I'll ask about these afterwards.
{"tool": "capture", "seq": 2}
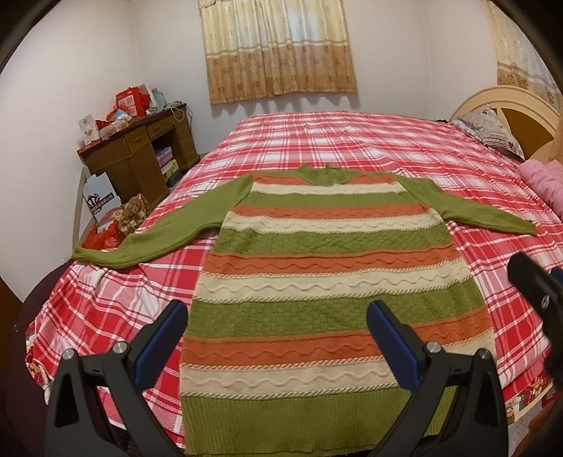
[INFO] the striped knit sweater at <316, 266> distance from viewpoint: 28.3 cm
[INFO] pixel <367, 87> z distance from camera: 166.9 cm
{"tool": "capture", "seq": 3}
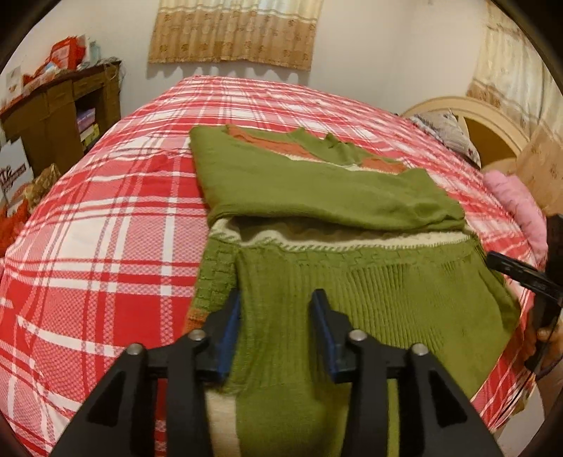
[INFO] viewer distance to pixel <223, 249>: 13.0 cm
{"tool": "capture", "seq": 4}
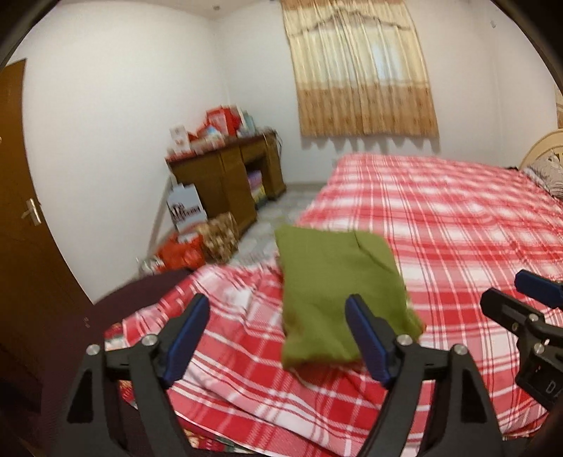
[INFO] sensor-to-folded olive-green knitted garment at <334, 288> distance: 30.5 cm
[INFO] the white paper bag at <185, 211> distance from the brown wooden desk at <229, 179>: 50.4 cm
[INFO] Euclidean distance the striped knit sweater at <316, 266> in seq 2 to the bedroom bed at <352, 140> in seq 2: 60.3 cm
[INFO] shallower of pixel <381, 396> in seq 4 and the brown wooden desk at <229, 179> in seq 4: pixel <381, 396> in seq 4
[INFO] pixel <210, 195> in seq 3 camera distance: 15.5 cm
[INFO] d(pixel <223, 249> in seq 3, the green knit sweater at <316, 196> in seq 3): 9.8 cm
